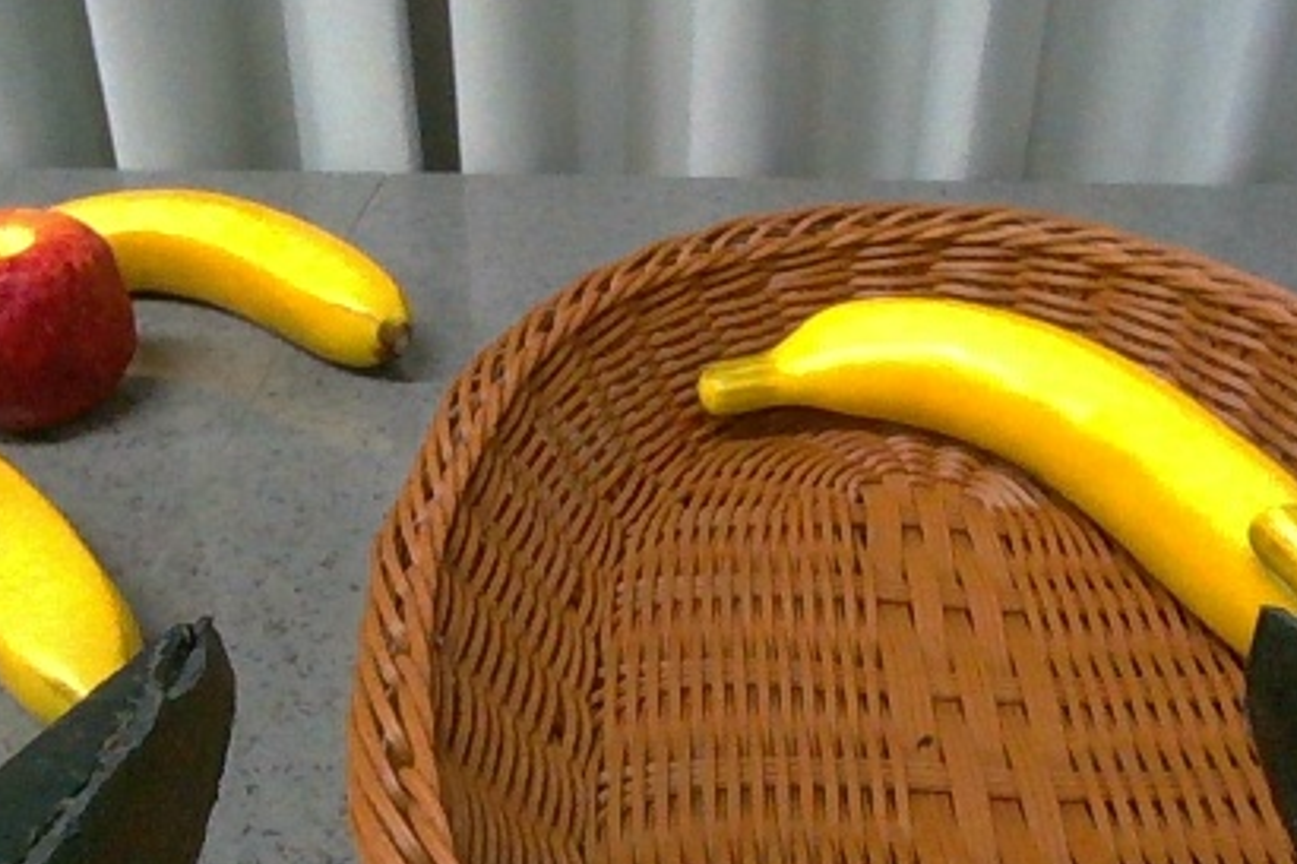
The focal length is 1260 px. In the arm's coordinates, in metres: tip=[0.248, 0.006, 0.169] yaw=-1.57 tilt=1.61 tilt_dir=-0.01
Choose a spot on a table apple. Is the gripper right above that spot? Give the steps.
Table apple: at (17, 321)
Going straight down, the gripper lands: below the picture
Gap right in the picture ≈ -0.189 m
Gap up in the picture ≈ 0.267 m
Picture right, in the arm's axes = (cos(yaw), sin(yaw)) = (cos(-1.57), sin(-1.57)) = (0.001, -1.000)
Picture up, in the arm's axes = (-sin(yaw), cos(yaw)) = (1.000, 0.001)
Move = gap right · picture right + gap up · picture up = -0.189 · (0.001, -1.000) + 0.267 · (1.000, 0.001) = (0.267, 0.189) m
Goal = tip + move = (0.248, 0.006) + (0.267, 0.189) = (0.515, 0.195) m
Length of the move = √(0.267² + 0.189²) = 0.327 m
Lined up (within 0.02 m)? 0.327 ≥ 0.02, so no
